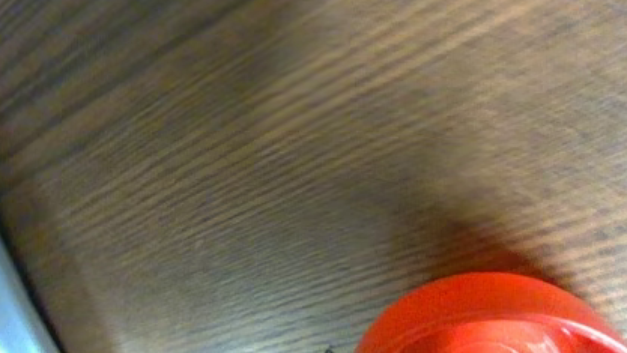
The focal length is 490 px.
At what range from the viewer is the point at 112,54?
5.17 inches

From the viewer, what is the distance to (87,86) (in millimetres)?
137

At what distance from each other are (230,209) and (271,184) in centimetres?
1.4

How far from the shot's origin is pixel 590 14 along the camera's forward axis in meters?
0.084

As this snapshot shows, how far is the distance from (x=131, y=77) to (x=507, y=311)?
4.17 inches

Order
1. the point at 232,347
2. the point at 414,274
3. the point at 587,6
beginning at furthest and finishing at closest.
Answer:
the point at 232,347, the point at 414,274, the point at 587,6

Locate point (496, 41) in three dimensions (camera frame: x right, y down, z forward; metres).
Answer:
(0.035, -0.025, 0.091)

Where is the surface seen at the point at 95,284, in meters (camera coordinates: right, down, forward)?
(-0.067, 0.034, 0.153)

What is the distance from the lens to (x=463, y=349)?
0.328 feet

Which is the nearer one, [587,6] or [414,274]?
[587,6]

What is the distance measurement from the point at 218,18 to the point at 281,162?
3.6 centimetres

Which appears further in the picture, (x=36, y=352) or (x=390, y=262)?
(x=36, y=352)

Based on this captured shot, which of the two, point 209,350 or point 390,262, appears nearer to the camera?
point 390,262

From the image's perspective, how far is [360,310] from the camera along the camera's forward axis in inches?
4.52

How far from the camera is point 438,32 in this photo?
95 mm

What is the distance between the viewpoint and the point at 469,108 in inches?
3.76

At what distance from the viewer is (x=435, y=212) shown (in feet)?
0.335

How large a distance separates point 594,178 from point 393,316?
0.048 metres

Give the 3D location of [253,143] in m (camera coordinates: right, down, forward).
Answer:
(-0.014, -0.008, 0.118)

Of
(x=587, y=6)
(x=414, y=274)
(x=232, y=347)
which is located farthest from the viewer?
(x=232, y=347)

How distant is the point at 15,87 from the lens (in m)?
0.150

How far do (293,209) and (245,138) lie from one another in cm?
2.0

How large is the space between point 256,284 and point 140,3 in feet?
0.247
